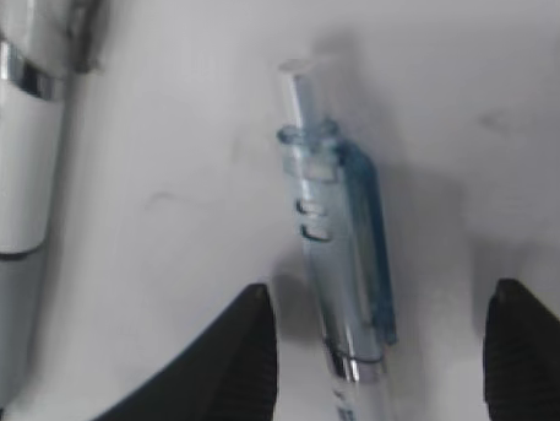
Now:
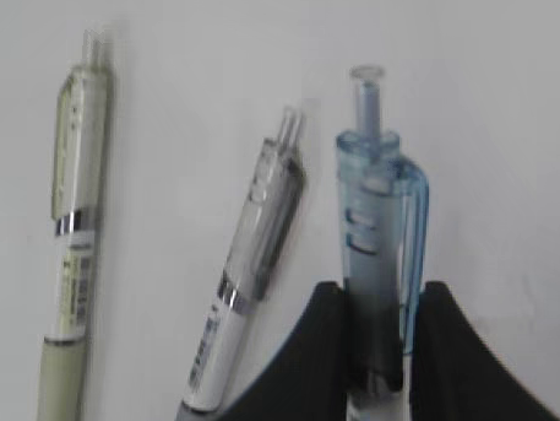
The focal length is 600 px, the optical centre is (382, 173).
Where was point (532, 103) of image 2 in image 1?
out of view
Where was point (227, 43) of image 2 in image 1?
out of view
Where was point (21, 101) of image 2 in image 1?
out of view
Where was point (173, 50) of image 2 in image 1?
out of view
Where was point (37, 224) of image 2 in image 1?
out of view
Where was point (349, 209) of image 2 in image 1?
moved
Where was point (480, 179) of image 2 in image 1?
out of view
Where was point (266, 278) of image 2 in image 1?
[85, 33]
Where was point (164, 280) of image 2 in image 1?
out of view
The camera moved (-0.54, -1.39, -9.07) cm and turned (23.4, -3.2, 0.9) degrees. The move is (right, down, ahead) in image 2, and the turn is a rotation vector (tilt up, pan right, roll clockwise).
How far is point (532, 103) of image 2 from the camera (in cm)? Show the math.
In image 1: out of view, so can't triangulate
Depth by eye ≈ 18.7 cm
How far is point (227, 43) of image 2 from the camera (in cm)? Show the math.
In image 1: out of view, so can't triangulate
Depth by eye ≈ 19.3 cm
